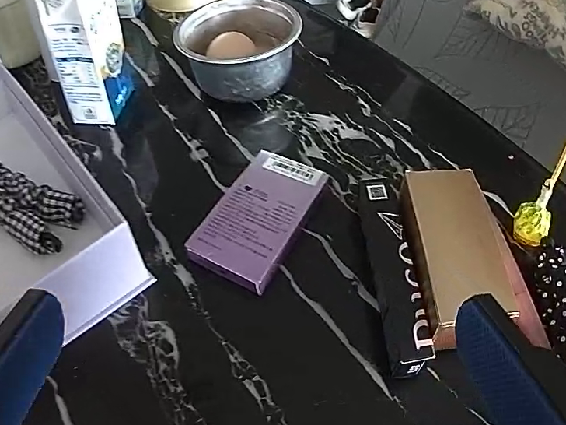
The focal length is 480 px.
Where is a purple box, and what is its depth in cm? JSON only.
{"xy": [256, 219], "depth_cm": 28.1}
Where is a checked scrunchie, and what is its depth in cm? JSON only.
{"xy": [24, 209], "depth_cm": 28.5}
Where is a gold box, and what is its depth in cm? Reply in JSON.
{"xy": [459, 251], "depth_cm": 23.1}
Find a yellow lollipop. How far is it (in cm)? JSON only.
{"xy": [536, 216], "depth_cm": 25.6}
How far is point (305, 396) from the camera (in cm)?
22.0
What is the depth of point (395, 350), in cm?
21.5
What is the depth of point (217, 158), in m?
0.339
